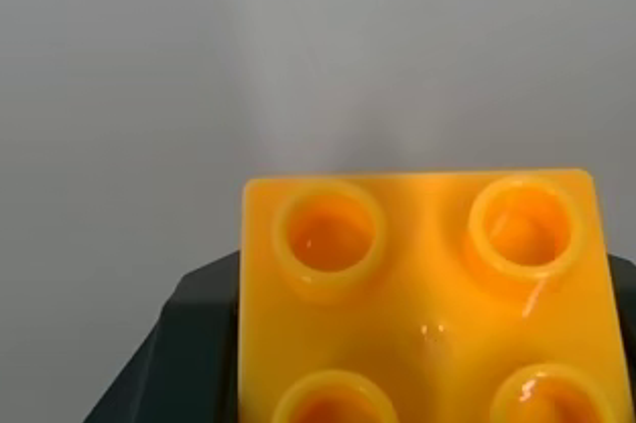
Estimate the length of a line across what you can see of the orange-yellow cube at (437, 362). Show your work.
Physical size ≈ 3.4 cm
Edge pixels: (238, 368), (624, 358)
Size in the image = √((624 − 238)² + (368 − 358)²) = 386 px
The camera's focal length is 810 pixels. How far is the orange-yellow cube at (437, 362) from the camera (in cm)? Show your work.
Depth = focal length × physical size / size in the image = 810 × 3.4 / 386 = 7.1 cm
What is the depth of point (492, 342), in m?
0.070
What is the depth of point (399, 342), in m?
0.070
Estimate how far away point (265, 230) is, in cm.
7.5
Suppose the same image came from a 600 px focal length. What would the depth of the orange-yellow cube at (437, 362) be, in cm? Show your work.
Depth = focal length × physical size / size in the image = 600 × 3.4 / 386 = 5.3 cm
